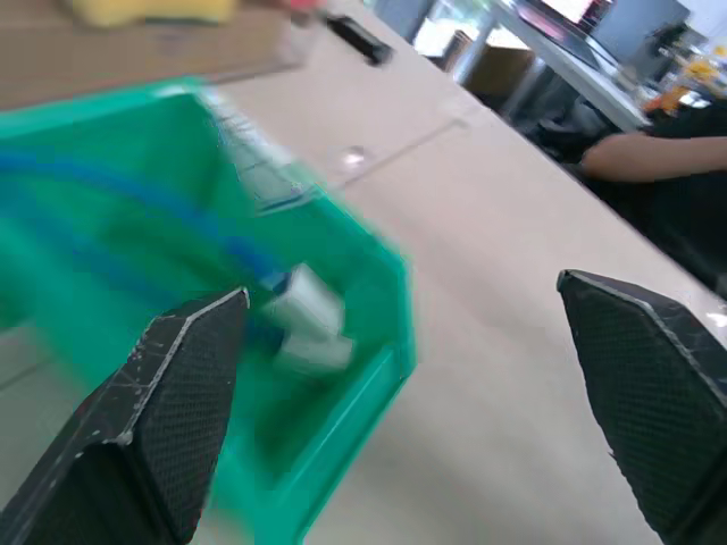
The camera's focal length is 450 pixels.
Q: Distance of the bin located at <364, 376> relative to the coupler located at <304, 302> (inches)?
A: ~1.7in
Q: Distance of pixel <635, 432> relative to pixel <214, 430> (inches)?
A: ~2.8in
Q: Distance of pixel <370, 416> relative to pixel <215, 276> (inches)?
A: ~4.1in
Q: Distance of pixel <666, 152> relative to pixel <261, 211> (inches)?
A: ~34.0in
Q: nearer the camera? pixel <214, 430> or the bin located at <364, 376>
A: pixel <214, 430>
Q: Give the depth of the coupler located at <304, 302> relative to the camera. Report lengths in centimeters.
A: ~21.2cm
